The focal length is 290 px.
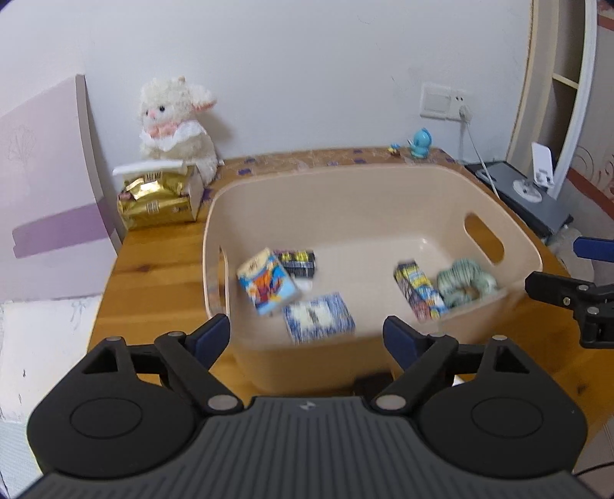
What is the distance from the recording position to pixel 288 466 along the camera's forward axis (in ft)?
0.135

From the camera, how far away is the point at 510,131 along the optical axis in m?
0.697

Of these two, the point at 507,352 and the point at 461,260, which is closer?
the point at 507,352

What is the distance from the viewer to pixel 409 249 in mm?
377

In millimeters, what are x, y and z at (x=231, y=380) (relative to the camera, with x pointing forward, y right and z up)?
(250, -74, -124)

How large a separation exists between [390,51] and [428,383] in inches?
26.54

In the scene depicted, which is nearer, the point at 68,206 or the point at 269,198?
the point at 269,198

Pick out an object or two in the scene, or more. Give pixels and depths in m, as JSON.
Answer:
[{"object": "green scrunchie", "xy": [466, 282], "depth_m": 0.276}, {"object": "beige plastic tub", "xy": [499, 215], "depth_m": 0.262}, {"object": "slim box", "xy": [418, 290], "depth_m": 0.299}, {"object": "colourful card box", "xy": [268, 282], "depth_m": 0.297}, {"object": "blue-white box", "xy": [319, 318], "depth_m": 0.276}, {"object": "dark box", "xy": [297, 263], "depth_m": 0.333}]

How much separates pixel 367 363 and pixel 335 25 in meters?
0.608

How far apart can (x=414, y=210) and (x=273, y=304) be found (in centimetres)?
22.0

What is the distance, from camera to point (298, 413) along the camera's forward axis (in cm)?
5.7

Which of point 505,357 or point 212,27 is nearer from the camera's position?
point 505,357

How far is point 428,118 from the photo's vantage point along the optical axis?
64.0 cm

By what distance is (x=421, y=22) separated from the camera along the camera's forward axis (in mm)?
464

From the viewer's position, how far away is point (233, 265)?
0.995ft

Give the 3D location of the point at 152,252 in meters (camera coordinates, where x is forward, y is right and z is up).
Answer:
(0.386, -0.233, -0.002)

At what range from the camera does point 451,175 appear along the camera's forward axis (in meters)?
0.321

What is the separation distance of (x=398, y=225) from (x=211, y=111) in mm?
452
